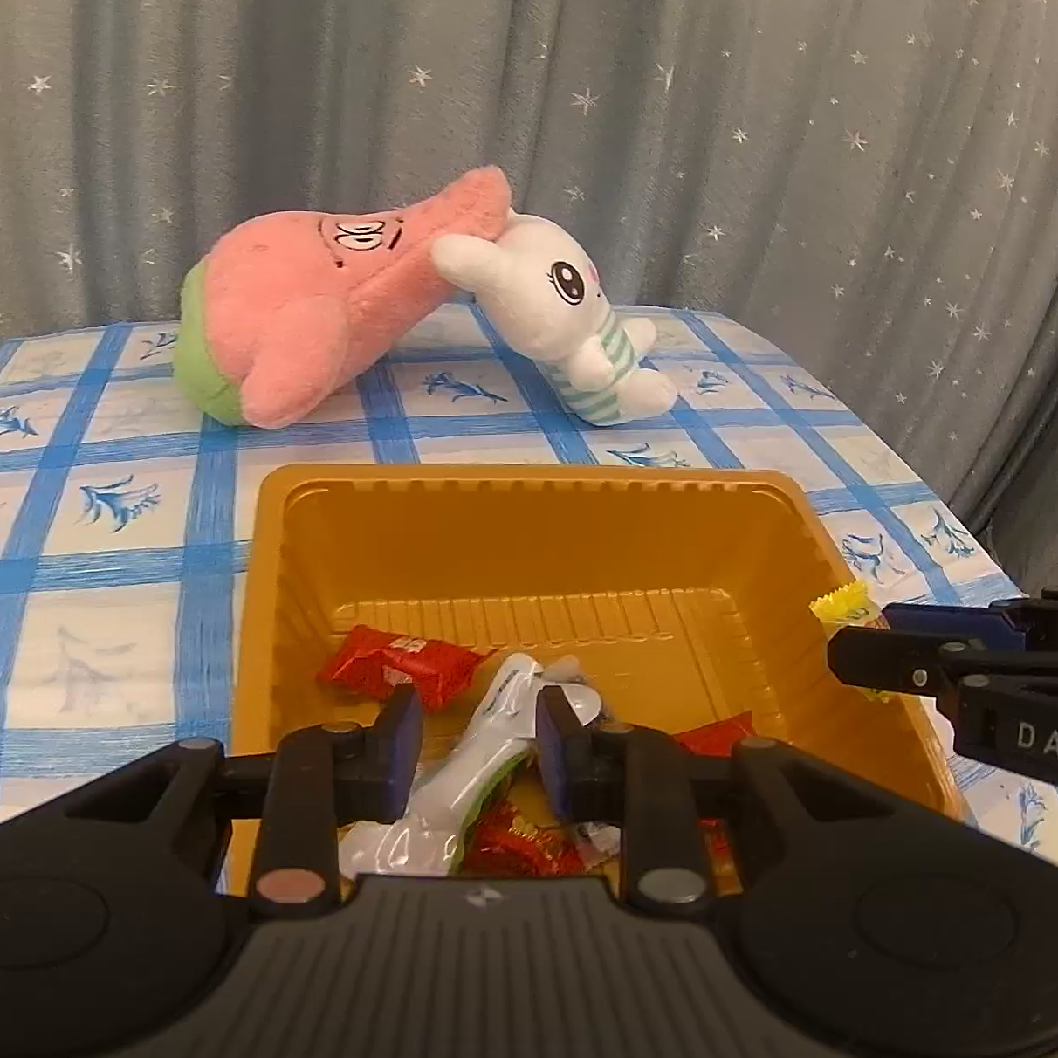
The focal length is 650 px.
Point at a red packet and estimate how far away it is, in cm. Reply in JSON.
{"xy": [404, 665], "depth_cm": 25.8}
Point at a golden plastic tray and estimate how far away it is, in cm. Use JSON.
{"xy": [544, 531], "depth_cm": 30.8}
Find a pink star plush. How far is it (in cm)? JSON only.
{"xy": [324, 294], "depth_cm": 35.8}
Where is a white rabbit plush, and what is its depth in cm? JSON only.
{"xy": [570, 311], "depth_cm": 37.9}
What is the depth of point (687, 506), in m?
0.314
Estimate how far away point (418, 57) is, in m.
0.424
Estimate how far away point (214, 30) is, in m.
0.399
